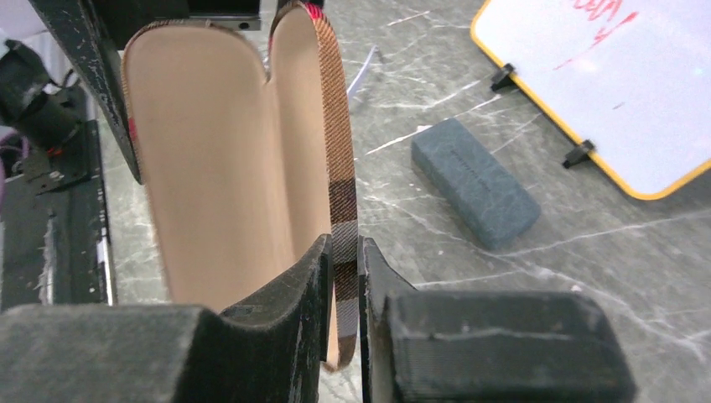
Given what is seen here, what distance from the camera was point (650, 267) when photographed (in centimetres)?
37.9

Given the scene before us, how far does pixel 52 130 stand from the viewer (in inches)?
19.35

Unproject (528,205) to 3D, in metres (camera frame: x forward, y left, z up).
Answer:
(0.386, -0.177, -0.006)

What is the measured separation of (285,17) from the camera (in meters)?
0.161

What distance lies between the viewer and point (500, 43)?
0.511 m

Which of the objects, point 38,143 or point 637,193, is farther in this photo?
point 38,143

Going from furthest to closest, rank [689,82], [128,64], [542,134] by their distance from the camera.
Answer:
[542,134] > [689,82] > [128,64]

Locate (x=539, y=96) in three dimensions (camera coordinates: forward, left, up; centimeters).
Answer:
(47.2, -23.2, 13.5)

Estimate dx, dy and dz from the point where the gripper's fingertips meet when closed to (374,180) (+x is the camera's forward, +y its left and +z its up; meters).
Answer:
(0.308, -0.021, 0.042)

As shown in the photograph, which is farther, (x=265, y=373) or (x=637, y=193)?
(x=637, y=193)

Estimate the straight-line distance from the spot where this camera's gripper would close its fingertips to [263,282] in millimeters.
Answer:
63

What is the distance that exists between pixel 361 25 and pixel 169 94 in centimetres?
53.0

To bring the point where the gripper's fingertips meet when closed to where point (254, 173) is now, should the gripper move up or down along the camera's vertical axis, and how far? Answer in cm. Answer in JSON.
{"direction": "up", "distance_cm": 3.1}

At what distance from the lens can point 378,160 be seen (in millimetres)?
472

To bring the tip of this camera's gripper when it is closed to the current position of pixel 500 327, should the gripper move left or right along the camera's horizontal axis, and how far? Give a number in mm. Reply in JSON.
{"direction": "right", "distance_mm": 18}

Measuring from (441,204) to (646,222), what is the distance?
0.228 m

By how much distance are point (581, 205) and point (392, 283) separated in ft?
1.348

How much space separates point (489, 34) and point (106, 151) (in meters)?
0.577

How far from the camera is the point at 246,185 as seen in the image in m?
0.176

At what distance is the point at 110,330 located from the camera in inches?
1.26

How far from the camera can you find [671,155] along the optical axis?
368 mm

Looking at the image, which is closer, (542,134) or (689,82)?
(689,82)

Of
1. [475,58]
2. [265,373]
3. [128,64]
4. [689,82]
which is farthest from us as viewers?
[475,58]

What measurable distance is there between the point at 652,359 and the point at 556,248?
12.8 centimetres

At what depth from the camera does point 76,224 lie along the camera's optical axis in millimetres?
454

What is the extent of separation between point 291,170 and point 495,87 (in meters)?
0.433

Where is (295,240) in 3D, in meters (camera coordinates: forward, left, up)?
(0.174, 0.032, -0.019)
